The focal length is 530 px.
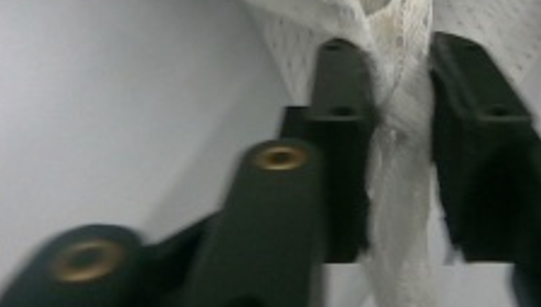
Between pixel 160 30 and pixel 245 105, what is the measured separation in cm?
3.6

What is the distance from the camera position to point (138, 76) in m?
0.159

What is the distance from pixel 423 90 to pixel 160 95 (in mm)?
88

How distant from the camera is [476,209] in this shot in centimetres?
7.1

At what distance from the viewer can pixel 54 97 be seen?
15.3cm

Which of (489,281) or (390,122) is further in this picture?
(489,281)

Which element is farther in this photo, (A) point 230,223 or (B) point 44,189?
(B) point 44,189

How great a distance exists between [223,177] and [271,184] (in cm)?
8.4

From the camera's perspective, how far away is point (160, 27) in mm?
166

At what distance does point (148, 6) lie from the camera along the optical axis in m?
0.169

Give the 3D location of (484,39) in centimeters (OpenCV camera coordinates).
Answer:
(8.0, -4.2, 18.4)

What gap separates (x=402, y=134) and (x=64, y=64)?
10.6 cm

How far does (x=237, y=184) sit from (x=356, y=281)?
85 millimetres

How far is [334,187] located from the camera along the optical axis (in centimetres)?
7.7

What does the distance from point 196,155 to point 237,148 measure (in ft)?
0.037

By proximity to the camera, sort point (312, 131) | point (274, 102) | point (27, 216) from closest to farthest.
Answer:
point (312, 131) → point (27, 216) → point (274, 102)

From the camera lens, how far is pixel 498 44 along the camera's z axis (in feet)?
0.604

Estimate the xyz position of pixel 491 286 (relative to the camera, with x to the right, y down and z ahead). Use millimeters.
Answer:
(63, 38, 146)

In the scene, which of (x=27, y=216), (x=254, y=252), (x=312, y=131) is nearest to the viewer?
(x=254, y=252)

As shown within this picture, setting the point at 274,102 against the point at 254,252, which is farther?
the point at 274,102

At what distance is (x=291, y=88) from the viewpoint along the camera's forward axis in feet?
0.527

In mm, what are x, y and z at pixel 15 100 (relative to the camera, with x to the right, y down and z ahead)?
(-66, -15, 151)

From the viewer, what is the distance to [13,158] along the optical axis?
0.474 ft
